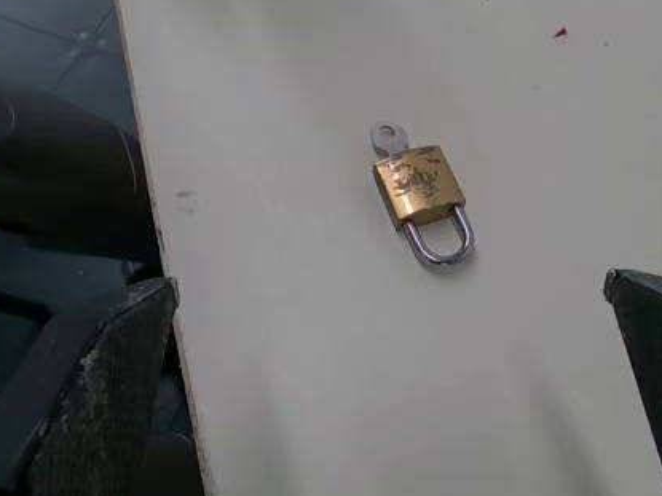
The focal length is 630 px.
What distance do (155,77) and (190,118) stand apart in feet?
0.081

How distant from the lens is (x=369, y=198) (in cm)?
21.1

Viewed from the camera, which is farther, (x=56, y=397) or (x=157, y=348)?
(x=157, y=348)

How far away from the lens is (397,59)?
236 mm

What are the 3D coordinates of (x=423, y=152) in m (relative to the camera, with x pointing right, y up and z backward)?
(0.031, 0.032, -0.208)

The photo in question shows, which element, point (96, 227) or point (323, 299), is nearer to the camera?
point (323, 299)

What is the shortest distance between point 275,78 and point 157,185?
0.060 meters

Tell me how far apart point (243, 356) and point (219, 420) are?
2.0 centimetres

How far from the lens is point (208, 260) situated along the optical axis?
20.2 centimetres

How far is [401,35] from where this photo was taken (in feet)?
0.790

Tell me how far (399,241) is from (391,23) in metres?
0.095

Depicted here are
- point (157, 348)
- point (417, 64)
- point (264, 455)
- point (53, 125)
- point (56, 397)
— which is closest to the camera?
point (56, 397)

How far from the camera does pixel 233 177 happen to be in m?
0.215

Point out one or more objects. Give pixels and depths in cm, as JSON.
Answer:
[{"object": "key", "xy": [386, 139], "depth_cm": 21.9}]

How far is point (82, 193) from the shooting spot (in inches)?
16.45

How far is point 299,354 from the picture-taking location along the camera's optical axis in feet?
0.617

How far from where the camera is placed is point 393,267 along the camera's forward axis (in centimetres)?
20.0

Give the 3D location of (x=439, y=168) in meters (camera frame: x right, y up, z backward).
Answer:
(0.035, 0.026, -0.205)
